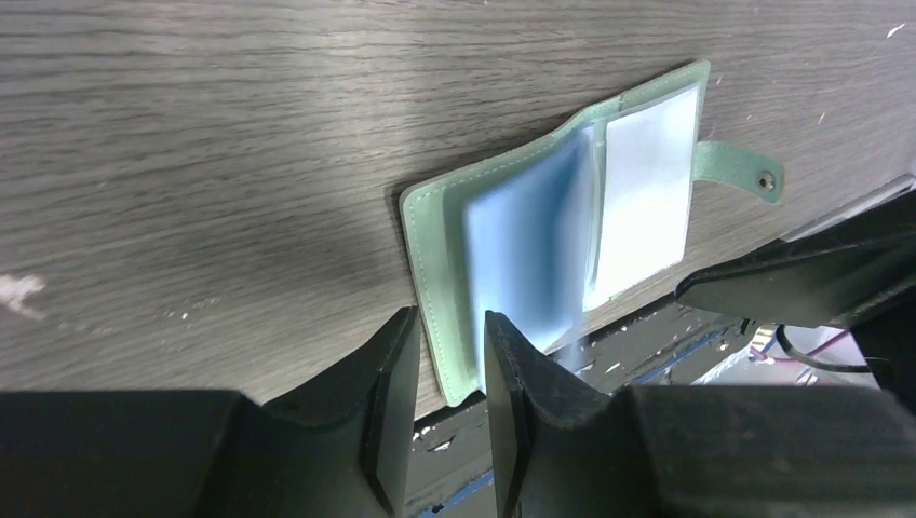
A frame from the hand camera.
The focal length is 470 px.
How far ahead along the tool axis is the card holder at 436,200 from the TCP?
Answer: About 28 millimetres.
